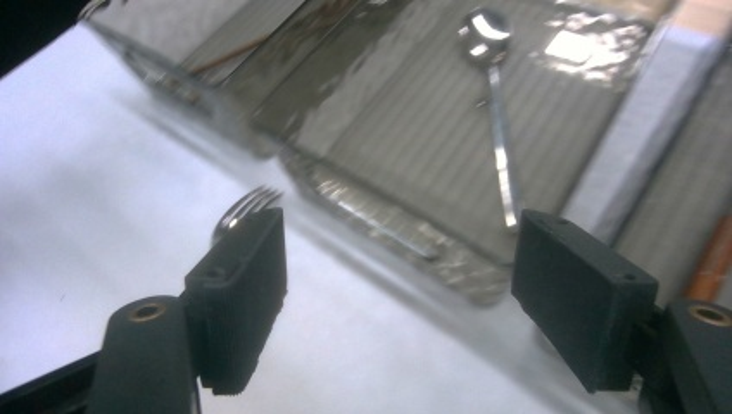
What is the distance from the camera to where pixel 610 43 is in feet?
0.923

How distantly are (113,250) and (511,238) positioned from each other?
268mm

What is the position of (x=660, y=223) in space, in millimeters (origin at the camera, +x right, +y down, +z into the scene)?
(172, 10, 217)

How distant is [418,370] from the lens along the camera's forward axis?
20.1cm

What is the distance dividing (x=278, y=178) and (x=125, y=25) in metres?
0.176

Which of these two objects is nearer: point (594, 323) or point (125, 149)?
point (594, 323)

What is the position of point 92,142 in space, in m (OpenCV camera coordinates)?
(-0.229, -0.054, 0.313)

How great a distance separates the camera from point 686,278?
20.1 cm

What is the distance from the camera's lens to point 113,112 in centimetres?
32.6

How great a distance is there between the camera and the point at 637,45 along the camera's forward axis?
0.275 m

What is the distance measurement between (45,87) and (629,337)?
18.63 inches

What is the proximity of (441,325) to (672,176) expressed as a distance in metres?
0.170

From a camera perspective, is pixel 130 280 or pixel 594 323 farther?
pixel 130 280

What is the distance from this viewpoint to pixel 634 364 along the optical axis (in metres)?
0.068

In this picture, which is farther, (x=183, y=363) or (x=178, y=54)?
(x=178, y=54)

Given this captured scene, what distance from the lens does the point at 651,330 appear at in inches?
2.56

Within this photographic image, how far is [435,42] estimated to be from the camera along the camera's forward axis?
30.6 centimetres

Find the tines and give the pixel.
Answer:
[246,207]
